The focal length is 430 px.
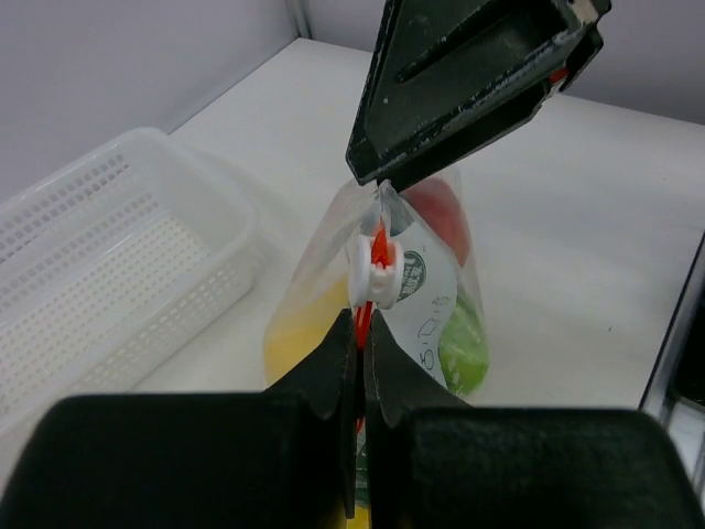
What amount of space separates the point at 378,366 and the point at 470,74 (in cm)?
10.2

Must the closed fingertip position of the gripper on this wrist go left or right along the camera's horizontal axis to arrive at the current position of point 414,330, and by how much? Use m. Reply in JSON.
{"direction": "right", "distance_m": 0.021}

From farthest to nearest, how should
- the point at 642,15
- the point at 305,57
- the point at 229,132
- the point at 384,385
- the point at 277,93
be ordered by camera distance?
1. the point at 305,57
2. the point at 277,93
3. the point at 229,132
4. the point at 642,15
5. the point at 384,385

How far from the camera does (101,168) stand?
19.51 inches

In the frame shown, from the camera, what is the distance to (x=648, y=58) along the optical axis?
53.9 centimetres

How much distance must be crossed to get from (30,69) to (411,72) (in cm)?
57.9

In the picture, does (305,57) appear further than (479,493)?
Yes

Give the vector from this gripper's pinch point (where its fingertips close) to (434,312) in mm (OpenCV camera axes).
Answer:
(29, 0, 22)

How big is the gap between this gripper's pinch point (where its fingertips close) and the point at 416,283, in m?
0.026

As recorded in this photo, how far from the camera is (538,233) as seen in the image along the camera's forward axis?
45.7 cm

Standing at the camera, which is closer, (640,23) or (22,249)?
(22,249)

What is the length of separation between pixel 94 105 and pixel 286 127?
0.862 feet

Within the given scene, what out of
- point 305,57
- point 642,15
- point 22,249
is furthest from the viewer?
point 305,57

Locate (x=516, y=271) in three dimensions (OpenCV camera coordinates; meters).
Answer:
(0.159, 0.007, 0.433)

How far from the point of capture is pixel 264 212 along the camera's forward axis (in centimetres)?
53.8

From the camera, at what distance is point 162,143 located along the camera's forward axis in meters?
0.485

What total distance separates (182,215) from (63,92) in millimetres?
225

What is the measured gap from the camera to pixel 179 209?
0.545 meters

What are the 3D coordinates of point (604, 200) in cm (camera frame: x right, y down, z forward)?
(27.1, -7.2, 47.1)

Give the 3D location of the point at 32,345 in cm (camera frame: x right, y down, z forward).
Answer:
(-35.4, 8.7, 46.2)

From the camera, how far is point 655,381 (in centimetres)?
35.2

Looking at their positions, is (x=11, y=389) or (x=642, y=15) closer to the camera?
(x=11, y=389)

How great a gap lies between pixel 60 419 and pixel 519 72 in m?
0.143

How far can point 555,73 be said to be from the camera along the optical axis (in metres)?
0.169

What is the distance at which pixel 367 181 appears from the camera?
0.154 metres

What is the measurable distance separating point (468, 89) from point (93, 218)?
1.671ft

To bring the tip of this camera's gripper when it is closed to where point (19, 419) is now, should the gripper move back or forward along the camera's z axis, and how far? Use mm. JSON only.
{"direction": "forward", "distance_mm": 151}
